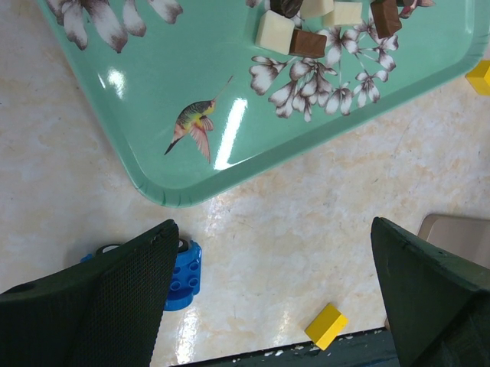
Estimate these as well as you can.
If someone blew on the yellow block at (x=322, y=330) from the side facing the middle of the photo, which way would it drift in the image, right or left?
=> right
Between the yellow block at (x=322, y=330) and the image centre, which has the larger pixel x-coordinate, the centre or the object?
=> the object
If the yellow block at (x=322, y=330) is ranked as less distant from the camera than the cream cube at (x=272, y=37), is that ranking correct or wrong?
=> wrong
